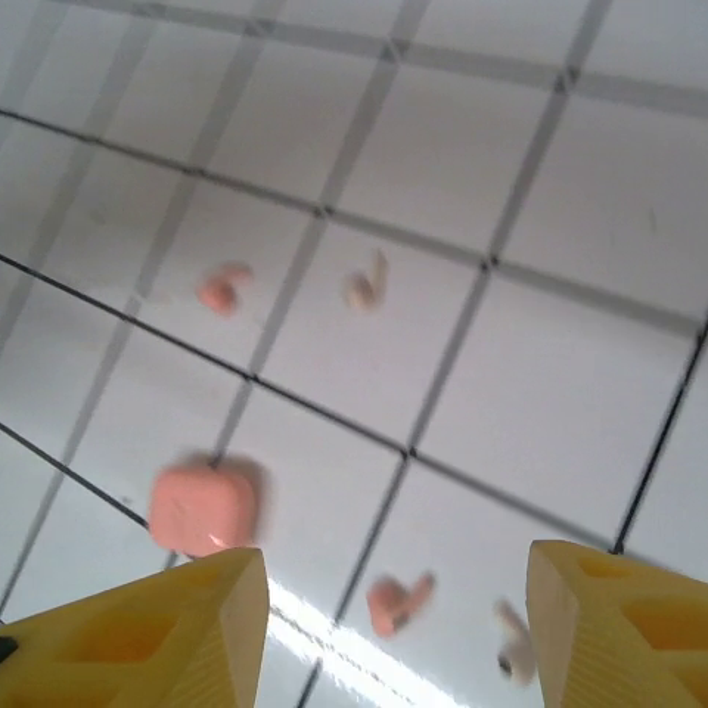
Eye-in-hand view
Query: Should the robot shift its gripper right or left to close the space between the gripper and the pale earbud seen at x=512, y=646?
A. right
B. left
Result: A
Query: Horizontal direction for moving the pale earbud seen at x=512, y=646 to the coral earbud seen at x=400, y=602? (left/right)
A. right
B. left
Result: B
